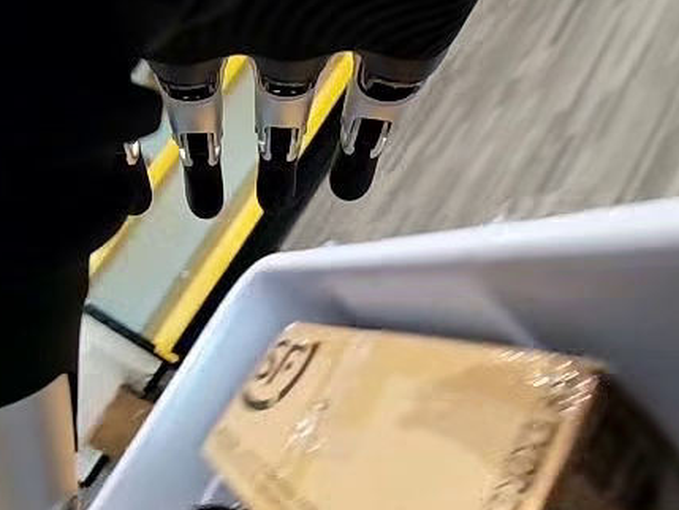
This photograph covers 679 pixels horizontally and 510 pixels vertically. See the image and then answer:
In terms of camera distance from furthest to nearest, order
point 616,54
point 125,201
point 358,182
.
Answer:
point 616,54 → point 358,182 → point 125,201

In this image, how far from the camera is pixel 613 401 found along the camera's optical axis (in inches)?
6.53

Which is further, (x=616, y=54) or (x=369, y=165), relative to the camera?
(x=616, y=54)

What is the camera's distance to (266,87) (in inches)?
5.39

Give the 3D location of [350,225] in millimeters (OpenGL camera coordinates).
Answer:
(27, 74, -1318)

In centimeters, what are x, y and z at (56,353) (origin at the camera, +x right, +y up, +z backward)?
(-3.6, -1.3, -5.8)

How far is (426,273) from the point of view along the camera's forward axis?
220mm

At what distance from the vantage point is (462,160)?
1.121 meters

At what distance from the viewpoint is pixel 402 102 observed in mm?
136

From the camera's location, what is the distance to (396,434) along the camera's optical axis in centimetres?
20.2

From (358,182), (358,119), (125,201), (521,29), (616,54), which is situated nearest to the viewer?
(125,201)

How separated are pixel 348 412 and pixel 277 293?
0.557ft

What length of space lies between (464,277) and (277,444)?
0.134m

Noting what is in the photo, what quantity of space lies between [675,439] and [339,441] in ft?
0.395

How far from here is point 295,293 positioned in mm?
367

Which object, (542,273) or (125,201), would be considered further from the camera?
(542,273)

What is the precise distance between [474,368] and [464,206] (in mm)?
856

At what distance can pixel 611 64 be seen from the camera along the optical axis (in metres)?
0.966

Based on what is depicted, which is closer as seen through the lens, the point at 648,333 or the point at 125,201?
the point at 125,201

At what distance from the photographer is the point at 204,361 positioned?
0.376m

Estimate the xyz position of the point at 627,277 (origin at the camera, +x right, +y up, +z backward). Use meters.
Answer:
(0.077, -0.007, -0.150)

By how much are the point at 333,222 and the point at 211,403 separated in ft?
3.463

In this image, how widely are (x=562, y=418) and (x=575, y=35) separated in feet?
3.648
